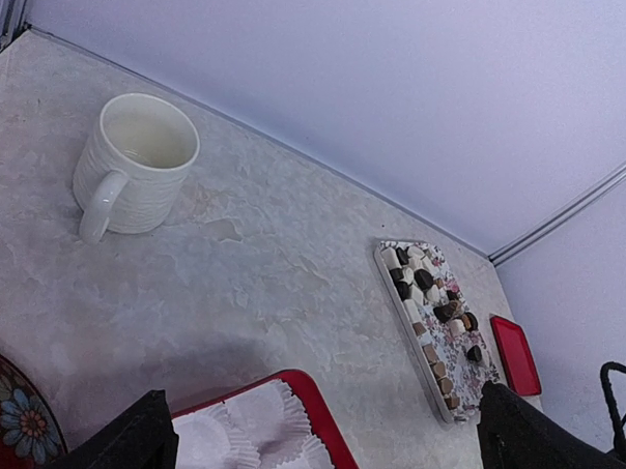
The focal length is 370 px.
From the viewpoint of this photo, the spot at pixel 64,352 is 212 mm away.
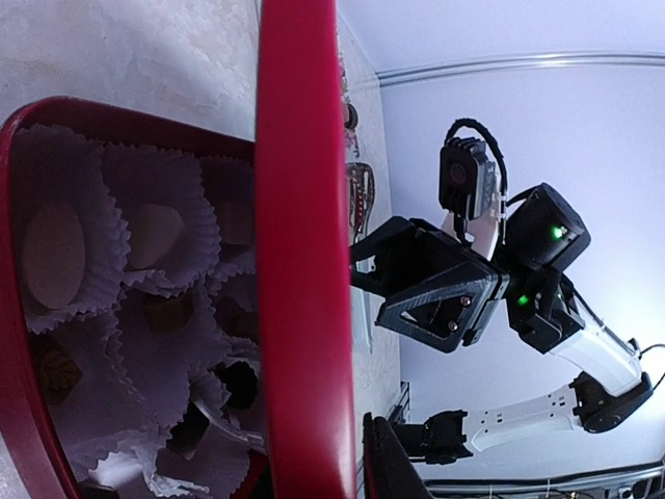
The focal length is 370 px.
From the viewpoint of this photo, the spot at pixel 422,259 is 277 mm away.
